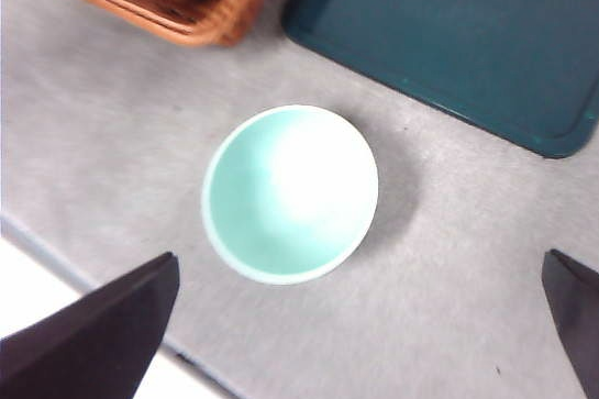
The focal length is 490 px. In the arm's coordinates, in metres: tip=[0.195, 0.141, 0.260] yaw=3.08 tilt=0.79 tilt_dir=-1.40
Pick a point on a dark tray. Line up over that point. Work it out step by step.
Dark tray: at (511, 33)
Where the gripper would land: (438, 321)
Gap right in the image ≈ 0.068 m
Gap up in the image ≈ 0.211 m
Image right, in the arm's axes = (cos(yaw), sin(yaw)) = (cos(3.08), sin(3.08)) = (-0.998, 0.062)
Image up, in the arm's axes = (-sin(yaw), cos(yaw)) = (-0.062, -0.998)
Move = gap right × image right + gap up × image up = 0.068 × (-0.998, 0.062) + 0.211 × (-0.062, -0.998) = (-0.081, -0.206) m
Target = tip + move = (0.195, 0.141) + (-0.081, -0.206) = (0.114, -0.065) m
Length of the move = √((-0.081)² + (-0.206)²) = 0.221 m
Already lined up (within 0.02 m)? 0.221 ≥ 0.02, so no
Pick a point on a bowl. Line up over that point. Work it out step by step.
Bowl: at (291, 183)
Where the gripper would land: (438, 321)
Gap right in the image ≈ -0.106 m
Gap up in the image ≈ 0.101 m
Image right, in the arm's axes = (cos(yaw), sin(yaw)) = (cos(3.08), sin(3.08)) = (-0.998, 0.062)
Image up, in the arm's axes = (-sin(yaw), cos(yaw)) = (-0.062, -0.998)
Move = gap right × image right + gap up × image up = -0.106 × (-0.998, 0.062) + 0.101 × (-0.062, -0.998) = (0.100, -0.107) m
Target = tip + move = (0.195, 0.141) + (0.100, -0.107) = (0.295, 0.034) m
Length of the move = √(0.100² + (-0.107)²) = 0.146 m
Already lined up (within 0.02 m)? 0.146 ≥ 0.02, so no
